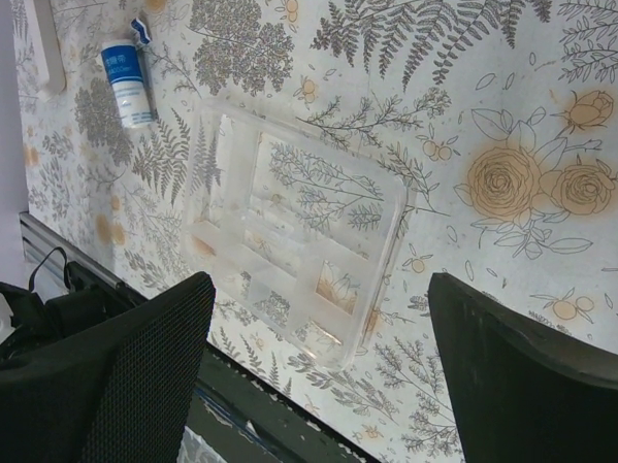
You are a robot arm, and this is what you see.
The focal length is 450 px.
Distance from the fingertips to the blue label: 382 mm.
